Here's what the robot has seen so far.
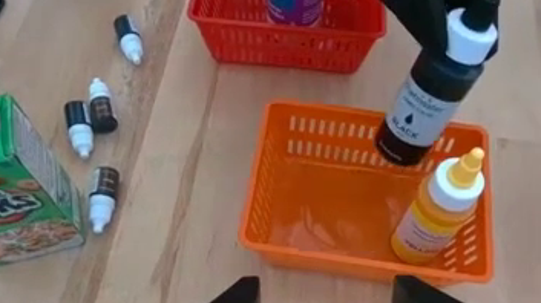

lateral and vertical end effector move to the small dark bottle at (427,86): right: 69 mm, up: 26 mm
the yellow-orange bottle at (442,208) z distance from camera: 276 mm
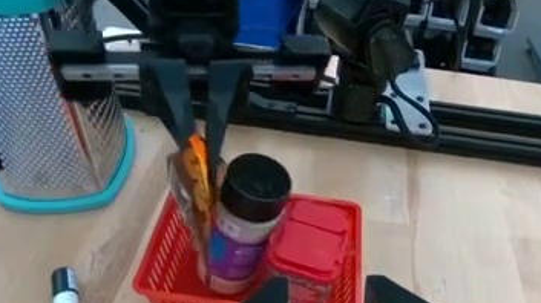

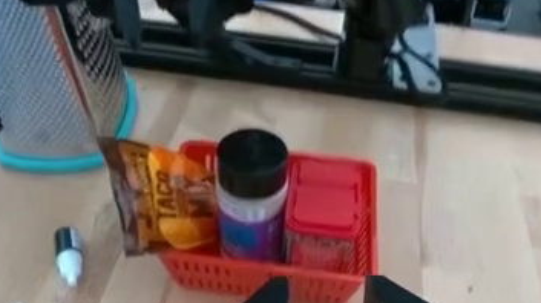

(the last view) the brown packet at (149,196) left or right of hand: left
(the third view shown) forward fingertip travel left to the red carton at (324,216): 196 mm
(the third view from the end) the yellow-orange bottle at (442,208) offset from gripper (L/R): right: 81 mm
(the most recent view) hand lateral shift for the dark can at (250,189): left: 26 mm
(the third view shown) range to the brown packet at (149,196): 318 mm
